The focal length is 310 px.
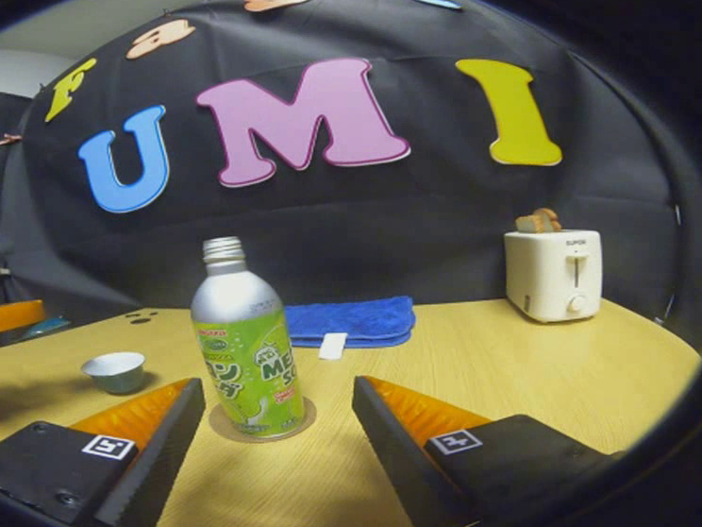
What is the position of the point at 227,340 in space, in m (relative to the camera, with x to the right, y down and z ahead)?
(-0.082, 0.060, 0.187)

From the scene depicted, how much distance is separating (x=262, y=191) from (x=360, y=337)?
13.96 inches

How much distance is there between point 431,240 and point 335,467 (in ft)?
1.52

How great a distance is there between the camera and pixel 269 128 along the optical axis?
0.51m

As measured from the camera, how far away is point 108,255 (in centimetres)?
58.6

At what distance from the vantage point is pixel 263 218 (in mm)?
563

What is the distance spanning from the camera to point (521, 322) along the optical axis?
41.7cm

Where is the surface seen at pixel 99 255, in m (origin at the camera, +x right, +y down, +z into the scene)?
(-0.645, -0.031, 0.586)

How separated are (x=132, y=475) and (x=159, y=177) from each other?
0.67 metres

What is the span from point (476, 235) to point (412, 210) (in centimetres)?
13.9

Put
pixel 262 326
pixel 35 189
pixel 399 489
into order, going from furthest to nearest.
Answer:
pixel 35 189
pixel 262 326
pixel 399 489

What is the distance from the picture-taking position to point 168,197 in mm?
557

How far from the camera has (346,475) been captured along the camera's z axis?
0.559 ft

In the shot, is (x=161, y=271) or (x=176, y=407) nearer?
(x=176, y=407)

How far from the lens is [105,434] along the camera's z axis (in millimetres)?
64

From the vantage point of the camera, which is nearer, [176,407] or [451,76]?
[176,407]

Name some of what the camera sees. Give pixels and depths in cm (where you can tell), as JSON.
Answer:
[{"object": "water bottle", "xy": [245, 350]}, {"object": "table", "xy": [517, 370], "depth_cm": 28.4}, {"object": "coaster", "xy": [225, 428], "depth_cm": 23.1}]

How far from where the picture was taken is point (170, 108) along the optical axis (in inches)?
19.88
